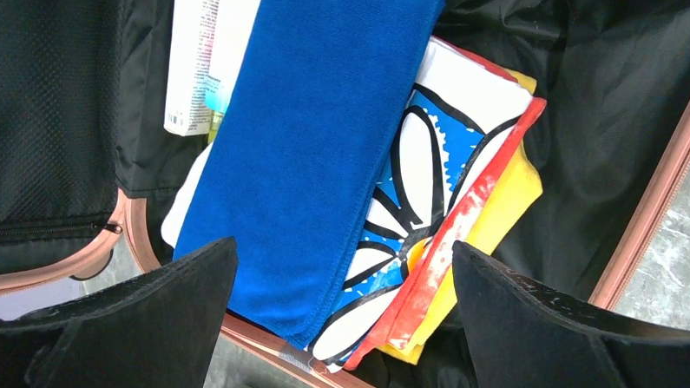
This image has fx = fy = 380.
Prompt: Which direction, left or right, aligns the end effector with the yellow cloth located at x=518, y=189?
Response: Looks like right.

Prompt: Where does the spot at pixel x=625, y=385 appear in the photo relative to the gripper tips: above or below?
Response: The spot at pixel x=625, y=385 appears below the gripper tips in the photo.

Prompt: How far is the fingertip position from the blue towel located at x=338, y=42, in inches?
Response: 7.2 inches, roughly.

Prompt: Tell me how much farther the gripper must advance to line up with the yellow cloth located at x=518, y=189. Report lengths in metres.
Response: Around 0.112 metres to go.

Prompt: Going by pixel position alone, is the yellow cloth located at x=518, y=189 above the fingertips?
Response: Yes.

